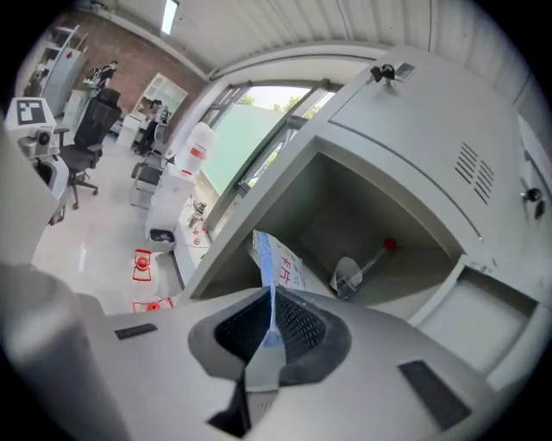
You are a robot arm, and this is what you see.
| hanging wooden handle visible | 0 |
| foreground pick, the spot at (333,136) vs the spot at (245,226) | the spot at (333,136) |
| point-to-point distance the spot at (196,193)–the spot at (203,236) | 0.926 m |
